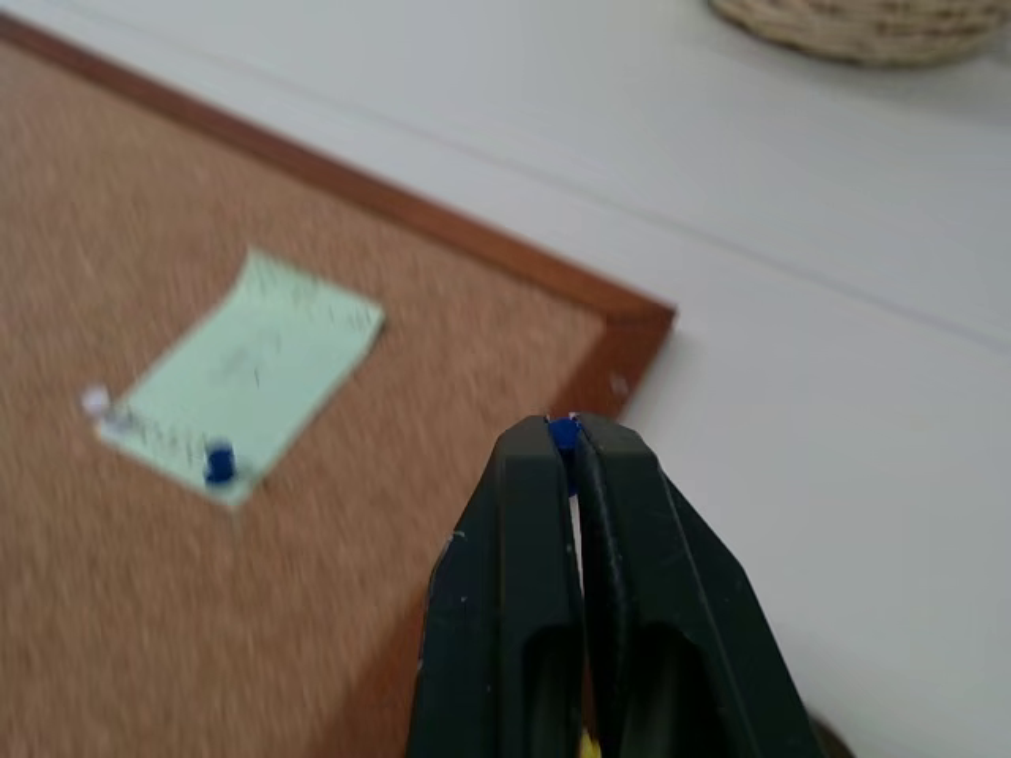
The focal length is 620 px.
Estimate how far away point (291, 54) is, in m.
0.316
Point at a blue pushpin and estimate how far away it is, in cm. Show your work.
Pixel: (218, 472)
Edge pixels: (220, 441), (220, 485)
Span in pixels = 485 - 441 = 44 px
Actual span ≈ 1.2 cm
Depth = focal length * actual span / span in pixels = 620 * 1.2 / 44 = 16.9 cm
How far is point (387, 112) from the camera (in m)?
0.287
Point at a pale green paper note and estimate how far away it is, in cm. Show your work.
Pixel: (255, 370)
Edge pixels: (162, 471), (324, 281)
Span in pixels = sqrt((324 - 162)^2 + (471 - 281)^2) = 250 px
Actual span ≈ 7.8 cm
Depth = focal length * actual span / span in pixels = 620 * 7.8 / 250 = 19.3 cm
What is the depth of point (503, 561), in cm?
6.5
